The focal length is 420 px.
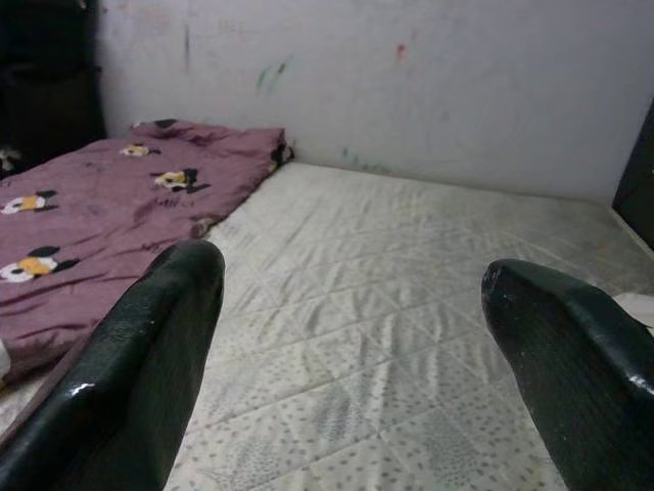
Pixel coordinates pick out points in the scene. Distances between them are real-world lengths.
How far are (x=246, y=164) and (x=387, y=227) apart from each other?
0.545 m

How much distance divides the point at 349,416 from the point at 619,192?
1.136 m

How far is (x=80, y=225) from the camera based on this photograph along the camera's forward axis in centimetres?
96.2

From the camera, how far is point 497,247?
1013 mm

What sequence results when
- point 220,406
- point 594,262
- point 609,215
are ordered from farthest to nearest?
point 609,215
point 594,262
point 220,406

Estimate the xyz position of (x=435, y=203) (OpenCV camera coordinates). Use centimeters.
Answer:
(31.5, -12.5, 123.3)

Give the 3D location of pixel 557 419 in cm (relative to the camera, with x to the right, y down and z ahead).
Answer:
(4.0, 3.1, 7.3)

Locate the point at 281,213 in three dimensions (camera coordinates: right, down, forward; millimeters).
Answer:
(-127, -84, 1101)

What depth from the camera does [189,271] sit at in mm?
83

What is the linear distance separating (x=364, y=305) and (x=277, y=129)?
84.1 cm

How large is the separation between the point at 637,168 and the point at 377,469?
1142mm

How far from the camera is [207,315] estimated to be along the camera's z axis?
91 millimetres

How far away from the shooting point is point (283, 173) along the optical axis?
137.9 cm

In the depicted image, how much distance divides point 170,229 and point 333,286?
15.95 inches

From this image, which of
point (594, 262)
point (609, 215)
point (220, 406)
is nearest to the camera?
point (220, 406)

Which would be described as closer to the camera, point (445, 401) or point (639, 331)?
point (639, 331)

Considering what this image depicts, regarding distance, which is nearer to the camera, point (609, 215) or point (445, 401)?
point (445, 401)

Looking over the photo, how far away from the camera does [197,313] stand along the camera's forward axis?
83 millimetres

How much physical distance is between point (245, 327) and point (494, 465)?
0.417m

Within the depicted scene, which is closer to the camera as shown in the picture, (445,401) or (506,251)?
(445,401)

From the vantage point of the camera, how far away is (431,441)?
1.754 feet

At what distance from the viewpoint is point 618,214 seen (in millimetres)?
1205

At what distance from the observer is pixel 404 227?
1074mm
